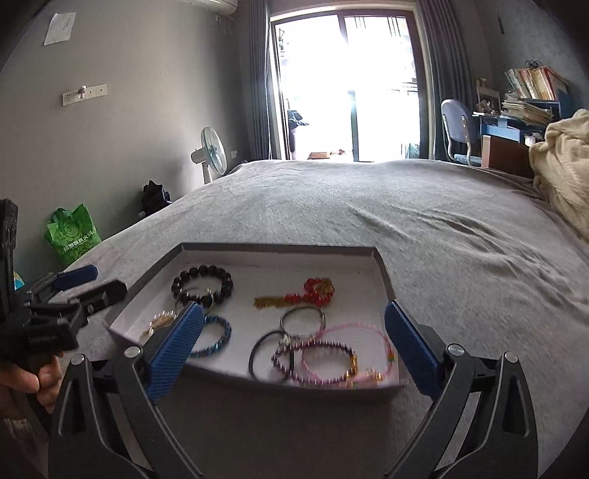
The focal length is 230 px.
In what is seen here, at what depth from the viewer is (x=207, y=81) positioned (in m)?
1.70

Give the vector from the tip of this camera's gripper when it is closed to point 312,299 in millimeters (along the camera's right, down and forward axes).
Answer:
(22, 28, 120)

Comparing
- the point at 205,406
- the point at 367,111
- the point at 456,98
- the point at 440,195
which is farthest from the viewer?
the point at 367,111

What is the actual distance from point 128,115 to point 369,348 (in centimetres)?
179.3

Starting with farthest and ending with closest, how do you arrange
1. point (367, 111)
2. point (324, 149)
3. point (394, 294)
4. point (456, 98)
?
point (324, 149), point (367, 111), point (456, 98), point (394, 294)

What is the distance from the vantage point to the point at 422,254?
30.6 centimetres

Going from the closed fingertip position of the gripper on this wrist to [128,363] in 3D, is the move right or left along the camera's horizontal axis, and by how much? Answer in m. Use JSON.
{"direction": "left", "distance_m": 0.057}

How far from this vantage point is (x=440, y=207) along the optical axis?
455mm

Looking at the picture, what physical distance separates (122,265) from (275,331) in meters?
0.33

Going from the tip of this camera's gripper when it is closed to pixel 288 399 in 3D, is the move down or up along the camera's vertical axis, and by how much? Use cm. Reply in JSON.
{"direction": "down", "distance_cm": 8.6}

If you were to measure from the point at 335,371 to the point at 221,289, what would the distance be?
0.535 ft

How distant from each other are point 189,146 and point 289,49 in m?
1.88

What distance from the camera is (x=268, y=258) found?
0.31 meters

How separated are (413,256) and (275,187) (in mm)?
477

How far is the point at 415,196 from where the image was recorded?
0.53 metres

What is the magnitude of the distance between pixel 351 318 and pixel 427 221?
295mm

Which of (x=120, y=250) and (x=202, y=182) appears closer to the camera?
(x=120, y=250)

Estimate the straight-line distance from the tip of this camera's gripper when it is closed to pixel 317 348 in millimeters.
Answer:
93

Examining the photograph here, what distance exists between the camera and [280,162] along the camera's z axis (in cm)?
98.3

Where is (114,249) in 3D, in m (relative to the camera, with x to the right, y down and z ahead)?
(-0.396, 0.017, 0.392)

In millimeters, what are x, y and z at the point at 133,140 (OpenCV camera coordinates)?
(-1111, -713, 1187)

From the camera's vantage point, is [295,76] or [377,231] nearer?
[377,231]

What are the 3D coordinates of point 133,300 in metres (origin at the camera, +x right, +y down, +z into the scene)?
(-0.198, 0.074, 0.227)

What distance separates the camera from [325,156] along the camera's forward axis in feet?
10.00

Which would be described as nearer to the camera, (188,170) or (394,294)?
(394,294)

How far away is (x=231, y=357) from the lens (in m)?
0.19

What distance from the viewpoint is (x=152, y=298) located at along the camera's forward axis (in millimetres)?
259
